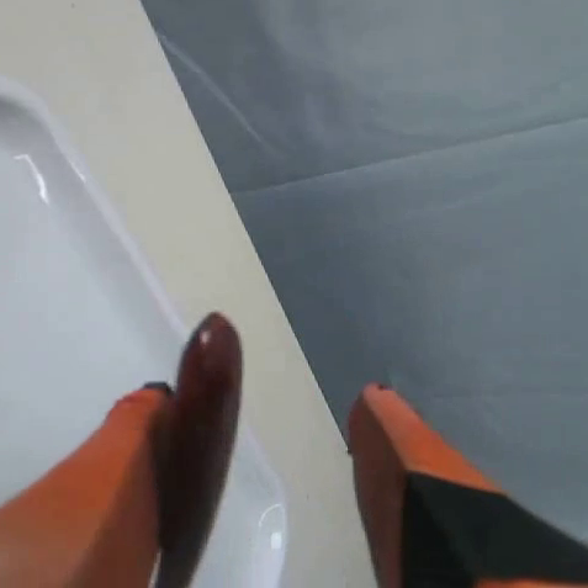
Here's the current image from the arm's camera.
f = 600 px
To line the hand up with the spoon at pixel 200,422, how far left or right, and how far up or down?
left 13 mm, up 9 mm
